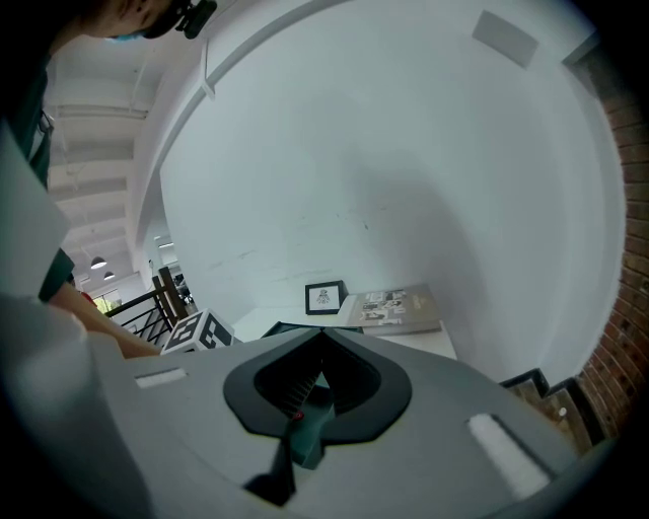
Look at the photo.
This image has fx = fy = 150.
So how much further back is the surface at column 183, row 287 than the surface at column 370, row 124, then? Report lengths in millimetres.
2875 millimeters
Give me the depth of the surface at column 447, row 168. Report lengths in millimetres.
320 millimeters
the surface at column 239, row 264 or the surface at column 322, row 308 nearer to camera
the surface at column 322, row 308
